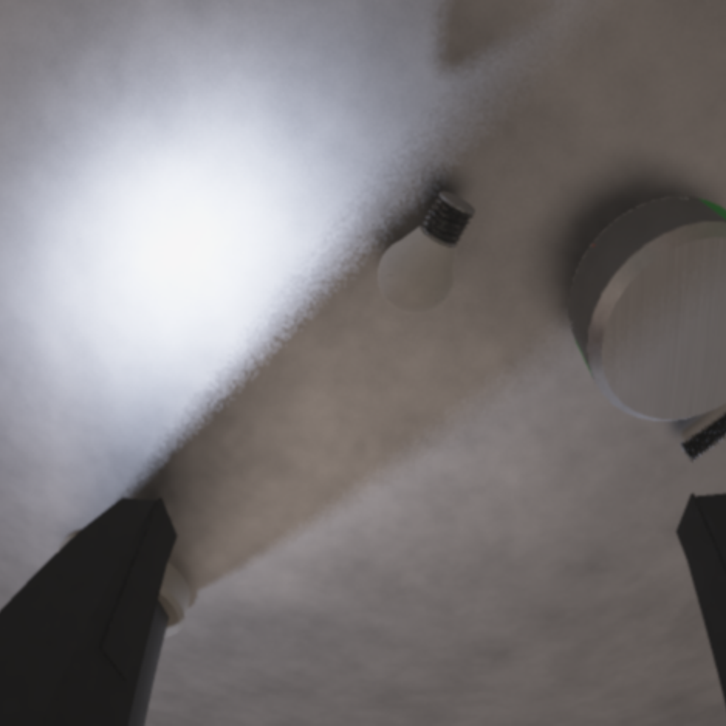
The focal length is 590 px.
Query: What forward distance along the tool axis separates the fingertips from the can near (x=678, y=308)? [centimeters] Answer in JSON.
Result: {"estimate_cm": 10.8}
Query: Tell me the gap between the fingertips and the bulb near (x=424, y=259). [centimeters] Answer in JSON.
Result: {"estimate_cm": 11.6}
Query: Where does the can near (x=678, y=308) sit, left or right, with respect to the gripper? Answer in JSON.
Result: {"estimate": "right"}
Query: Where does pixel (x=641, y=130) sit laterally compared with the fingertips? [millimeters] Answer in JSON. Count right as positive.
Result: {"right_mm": 78}
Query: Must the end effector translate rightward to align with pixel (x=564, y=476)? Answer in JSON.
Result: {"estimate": true}
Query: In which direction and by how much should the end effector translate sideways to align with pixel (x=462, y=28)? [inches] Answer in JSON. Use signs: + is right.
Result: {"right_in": 0.5}
